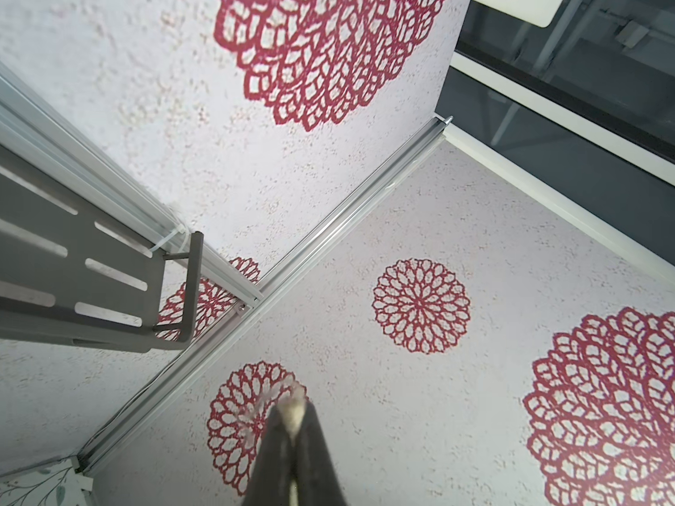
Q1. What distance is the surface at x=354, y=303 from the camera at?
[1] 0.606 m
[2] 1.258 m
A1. 1

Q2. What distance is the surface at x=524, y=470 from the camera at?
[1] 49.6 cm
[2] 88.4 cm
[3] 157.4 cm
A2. 1

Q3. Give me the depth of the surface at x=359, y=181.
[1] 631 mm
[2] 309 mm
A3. 1

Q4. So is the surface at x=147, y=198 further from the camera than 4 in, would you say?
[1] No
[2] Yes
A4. 2

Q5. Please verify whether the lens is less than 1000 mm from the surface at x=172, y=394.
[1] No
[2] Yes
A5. 2

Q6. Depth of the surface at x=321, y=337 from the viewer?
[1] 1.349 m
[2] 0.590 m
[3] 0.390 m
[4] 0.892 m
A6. 2

